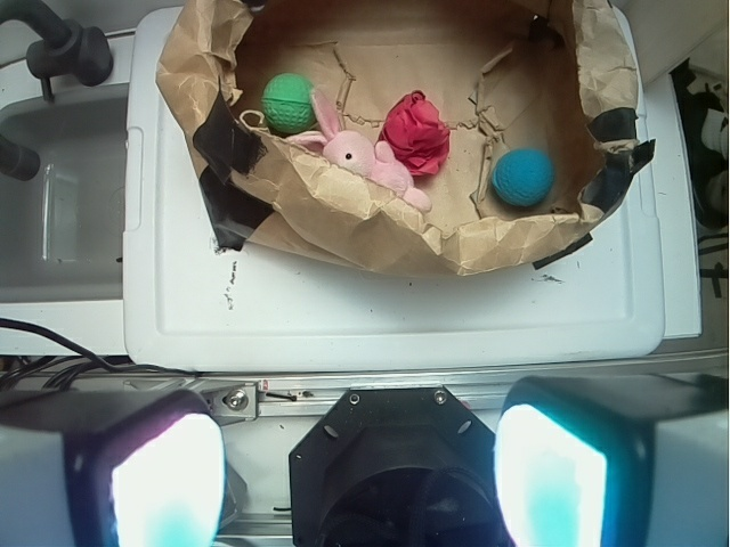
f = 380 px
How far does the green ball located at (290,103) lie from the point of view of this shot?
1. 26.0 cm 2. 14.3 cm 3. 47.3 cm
1
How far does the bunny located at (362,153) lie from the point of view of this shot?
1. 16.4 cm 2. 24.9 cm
2
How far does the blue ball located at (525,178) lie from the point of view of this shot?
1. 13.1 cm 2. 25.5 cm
2
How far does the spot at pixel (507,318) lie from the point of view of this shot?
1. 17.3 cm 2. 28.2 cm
2
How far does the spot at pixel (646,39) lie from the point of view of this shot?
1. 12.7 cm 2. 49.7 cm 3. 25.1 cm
3
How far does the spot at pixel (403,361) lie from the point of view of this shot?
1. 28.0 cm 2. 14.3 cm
1
